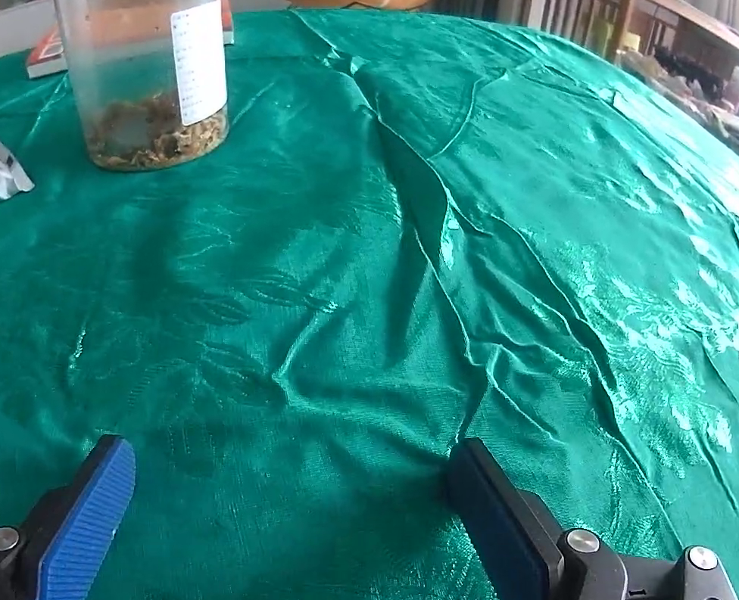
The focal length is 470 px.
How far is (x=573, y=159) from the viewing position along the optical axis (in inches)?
10.81

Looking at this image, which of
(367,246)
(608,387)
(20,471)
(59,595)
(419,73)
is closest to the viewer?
(59,595)

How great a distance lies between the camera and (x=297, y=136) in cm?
24.4

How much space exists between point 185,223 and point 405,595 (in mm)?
159

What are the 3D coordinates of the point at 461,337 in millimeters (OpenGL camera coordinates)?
(31, -12, -154)

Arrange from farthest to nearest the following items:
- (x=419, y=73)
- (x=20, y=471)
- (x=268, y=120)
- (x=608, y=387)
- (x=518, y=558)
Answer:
(x=419, y=73), (x=268, y=120), (x=608, y=387), (x=20, y=471), (x=518, y=558)

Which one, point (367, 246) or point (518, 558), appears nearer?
point (518, 558)

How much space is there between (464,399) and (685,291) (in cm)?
14.9

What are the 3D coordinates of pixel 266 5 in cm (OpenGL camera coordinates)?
(-52.7, 174.4, -231.6)

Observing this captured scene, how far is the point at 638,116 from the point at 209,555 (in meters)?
0.484

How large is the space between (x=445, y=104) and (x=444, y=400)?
0.234 m

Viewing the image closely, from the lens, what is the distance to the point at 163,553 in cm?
9.3

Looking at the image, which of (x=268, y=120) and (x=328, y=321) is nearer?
(x=328, y=321)

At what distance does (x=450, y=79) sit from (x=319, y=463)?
13.00 inches

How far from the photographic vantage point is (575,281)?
0.185 metres

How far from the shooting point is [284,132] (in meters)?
0.246

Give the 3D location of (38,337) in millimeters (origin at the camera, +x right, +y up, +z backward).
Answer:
(-113, -12, -132)

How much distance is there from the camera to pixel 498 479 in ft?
0.313

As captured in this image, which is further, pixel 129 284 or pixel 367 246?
pixel 367 246

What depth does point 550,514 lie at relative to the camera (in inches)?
3.25

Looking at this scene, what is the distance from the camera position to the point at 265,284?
16.1 centimetres

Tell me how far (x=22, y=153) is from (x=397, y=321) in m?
0.252

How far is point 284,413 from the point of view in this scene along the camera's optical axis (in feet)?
0.416
